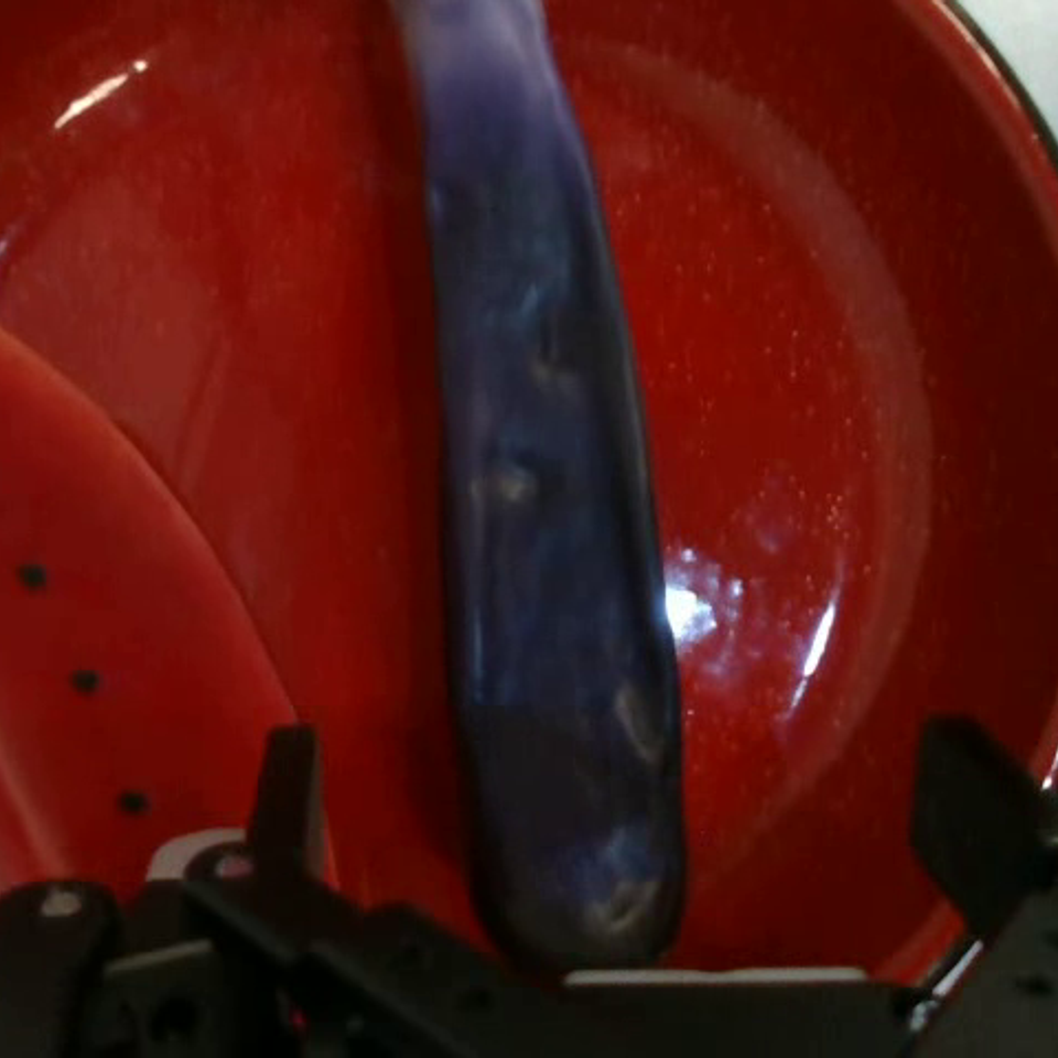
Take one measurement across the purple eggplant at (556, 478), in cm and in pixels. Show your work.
True span ≈ 3.3 cm
Opposite edges: (446, 488), (648, 471)
Apparent span = √((648 - 446)² + (488 - 471)²) = 203 px
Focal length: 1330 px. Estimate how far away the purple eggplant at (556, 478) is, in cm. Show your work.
Distance = focal length · true span / apparent span = 1330 · 3.3 / 203 = 21.6 cm
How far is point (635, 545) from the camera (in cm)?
21.7
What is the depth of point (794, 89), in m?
0.246
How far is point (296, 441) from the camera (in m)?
0.258
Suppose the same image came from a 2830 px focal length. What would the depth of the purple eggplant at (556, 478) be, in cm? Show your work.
Distance = focal length · true span / apparent span = 2830 · 3.3 / 203 = 46.0 cm
